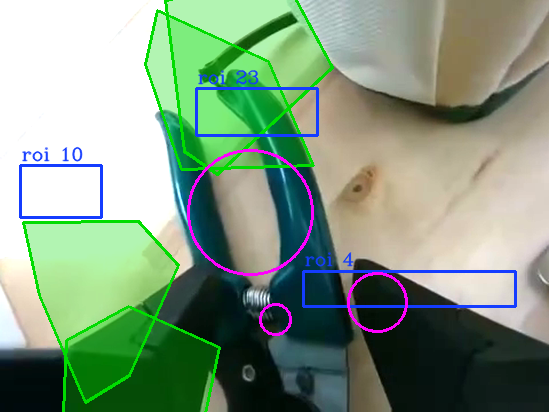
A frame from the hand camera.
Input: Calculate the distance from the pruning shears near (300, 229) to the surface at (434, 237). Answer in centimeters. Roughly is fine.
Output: 5
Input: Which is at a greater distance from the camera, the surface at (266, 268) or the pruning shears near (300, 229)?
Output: surface at (266, 268)
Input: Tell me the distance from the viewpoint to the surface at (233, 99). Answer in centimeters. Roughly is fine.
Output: 11
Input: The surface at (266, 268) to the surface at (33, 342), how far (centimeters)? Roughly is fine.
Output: 9
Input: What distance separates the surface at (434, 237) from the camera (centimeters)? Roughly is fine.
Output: 12
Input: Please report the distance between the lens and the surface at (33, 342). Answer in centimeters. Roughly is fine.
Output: 13
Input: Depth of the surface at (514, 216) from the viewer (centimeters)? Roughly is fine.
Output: 11
